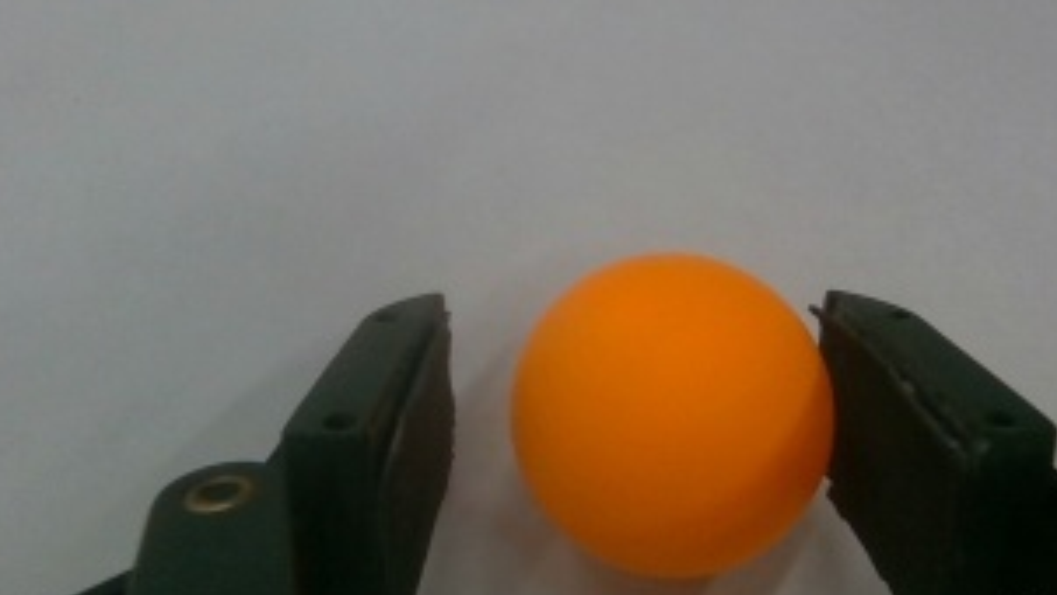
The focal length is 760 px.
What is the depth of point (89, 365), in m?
0.12
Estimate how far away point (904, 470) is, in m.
0.07
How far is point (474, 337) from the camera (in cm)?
12.5
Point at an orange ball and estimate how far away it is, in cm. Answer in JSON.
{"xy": [670, 383], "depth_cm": 8.2}
